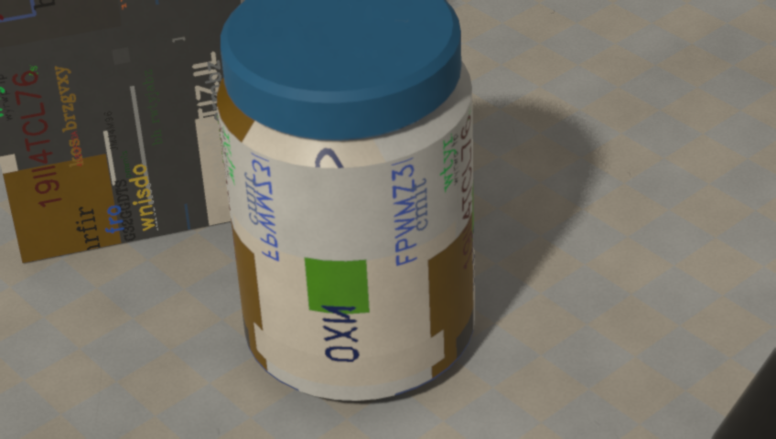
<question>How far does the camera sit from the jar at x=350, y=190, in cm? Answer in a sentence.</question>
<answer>Along the camera's viewing axis, the jar at x=350, y=190 is 45.3 cm out.</answer>
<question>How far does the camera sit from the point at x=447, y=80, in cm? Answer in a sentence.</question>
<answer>Along the camera's viewing axis, the point at x=447, y=80 is 45.4 cm out.</answer>
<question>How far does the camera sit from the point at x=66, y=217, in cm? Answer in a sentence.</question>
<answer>Along the camera's viewing axis, the point at x=66, y=217 is 55.4 cm out.</answer>
